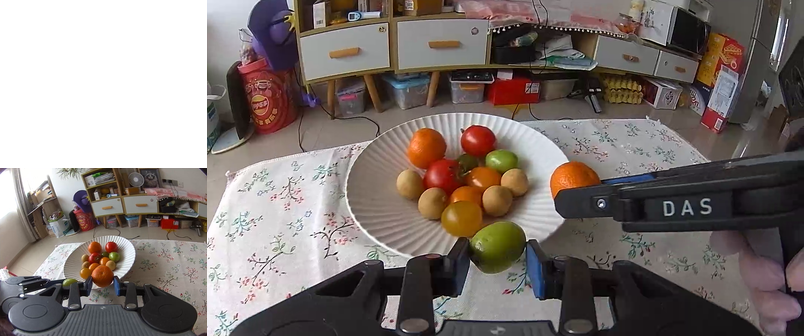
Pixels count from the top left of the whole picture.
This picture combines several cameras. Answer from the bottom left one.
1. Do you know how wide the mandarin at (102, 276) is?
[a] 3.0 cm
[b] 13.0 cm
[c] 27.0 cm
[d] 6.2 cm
[a]
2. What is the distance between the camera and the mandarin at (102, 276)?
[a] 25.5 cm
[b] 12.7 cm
[b]
